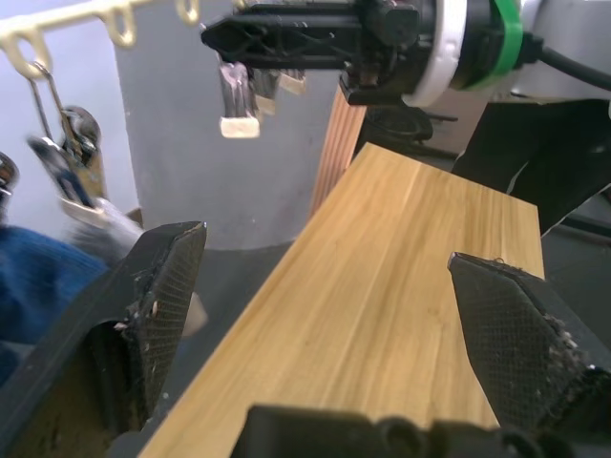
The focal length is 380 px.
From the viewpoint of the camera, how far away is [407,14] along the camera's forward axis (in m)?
0.14

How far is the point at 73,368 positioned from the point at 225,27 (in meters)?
0.15

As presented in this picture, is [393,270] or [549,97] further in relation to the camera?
[393,270]

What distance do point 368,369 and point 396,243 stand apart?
0.17 m

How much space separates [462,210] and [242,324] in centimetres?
32.8

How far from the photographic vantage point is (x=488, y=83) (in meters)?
0.18

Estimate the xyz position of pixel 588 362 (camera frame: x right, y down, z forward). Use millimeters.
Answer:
(46, 22, 61)

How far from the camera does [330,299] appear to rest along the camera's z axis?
36.7 centimetres

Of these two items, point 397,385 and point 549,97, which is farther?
point 397,385

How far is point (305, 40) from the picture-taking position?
6.31 inches

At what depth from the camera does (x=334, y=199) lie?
50.5 centimetres

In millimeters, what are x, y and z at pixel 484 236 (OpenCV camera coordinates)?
(218, 9, 454)

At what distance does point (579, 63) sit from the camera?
172mm

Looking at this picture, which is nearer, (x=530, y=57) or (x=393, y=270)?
(x=530, y=57)

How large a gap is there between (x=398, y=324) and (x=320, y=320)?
7.3 centimetres

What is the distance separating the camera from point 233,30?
0.16m

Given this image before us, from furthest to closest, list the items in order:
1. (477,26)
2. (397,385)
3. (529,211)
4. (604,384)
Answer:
(529,211)
(397,385)
(477,26)
(604,384)

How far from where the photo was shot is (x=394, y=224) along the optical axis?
1.531 feet

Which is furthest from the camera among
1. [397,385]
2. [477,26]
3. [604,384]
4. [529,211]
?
[529,211]

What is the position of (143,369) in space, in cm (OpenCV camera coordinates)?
(-2.8, 2.5, 6.5)

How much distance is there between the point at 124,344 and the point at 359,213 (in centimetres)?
43.6

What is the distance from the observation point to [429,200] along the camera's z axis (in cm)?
51.2

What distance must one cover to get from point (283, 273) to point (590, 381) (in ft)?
1.09
